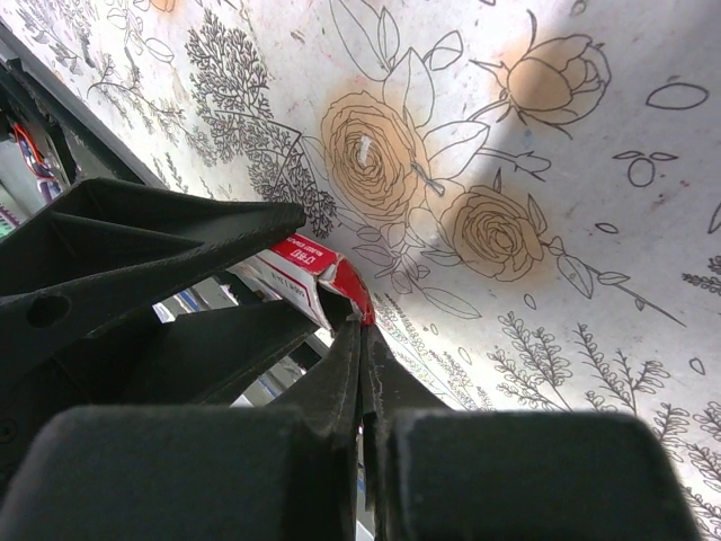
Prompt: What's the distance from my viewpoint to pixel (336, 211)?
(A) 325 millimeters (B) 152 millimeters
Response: B

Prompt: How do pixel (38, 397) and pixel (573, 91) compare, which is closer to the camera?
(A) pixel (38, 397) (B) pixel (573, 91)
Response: B

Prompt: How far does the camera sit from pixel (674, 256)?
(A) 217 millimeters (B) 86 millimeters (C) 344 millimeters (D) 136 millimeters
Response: B

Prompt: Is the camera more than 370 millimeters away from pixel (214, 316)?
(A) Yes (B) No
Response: B

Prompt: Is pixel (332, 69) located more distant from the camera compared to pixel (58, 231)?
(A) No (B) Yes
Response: A

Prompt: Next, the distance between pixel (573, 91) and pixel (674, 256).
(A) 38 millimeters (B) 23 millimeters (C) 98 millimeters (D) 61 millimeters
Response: A

